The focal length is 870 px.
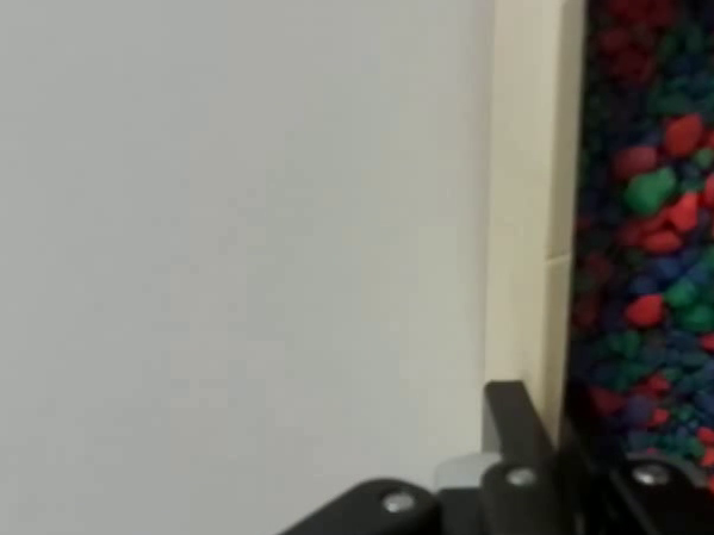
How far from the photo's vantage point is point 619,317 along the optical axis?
0.679 ft

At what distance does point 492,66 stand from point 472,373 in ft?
0.243

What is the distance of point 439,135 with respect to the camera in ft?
0.681

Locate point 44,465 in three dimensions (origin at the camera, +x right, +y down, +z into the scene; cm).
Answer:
(-7.8, 4.9, 21.7)

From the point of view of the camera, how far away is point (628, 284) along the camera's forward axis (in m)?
0.206

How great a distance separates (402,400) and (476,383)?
0.019 metres

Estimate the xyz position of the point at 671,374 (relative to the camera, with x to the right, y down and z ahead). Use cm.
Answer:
(7.8, 2.6, 21.2)

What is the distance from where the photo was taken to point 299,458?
0.220 m

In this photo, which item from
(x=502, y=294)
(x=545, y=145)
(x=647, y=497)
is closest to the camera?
(x=647, y=497)

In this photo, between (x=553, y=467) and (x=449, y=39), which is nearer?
(x=553, y=467)

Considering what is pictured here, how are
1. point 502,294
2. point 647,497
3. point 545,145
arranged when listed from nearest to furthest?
1. point 647,497
2. point 545,145
3. point 502,294

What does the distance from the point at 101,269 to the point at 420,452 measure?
90mm

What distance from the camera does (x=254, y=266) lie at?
211 millimetres

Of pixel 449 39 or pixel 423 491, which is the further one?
pixel 449 39

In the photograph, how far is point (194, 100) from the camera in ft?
0.671

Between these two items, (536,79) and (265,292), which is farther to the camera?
(265,292)

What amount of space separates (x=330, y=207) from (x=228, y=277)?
0.097 ft

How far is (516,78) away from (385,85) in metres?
0.040

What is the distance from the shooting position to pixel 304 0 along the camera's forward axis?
0.202 m

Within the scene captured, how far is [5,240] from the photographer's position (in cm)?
20.8

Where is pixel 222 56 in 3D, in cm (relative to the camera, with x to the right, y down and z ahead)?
(-3.0, -4.7, 20.3)

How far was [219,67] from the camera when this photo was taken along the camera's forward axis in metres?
0.203

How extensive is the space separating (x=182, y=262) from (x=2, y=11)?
6.7 cm
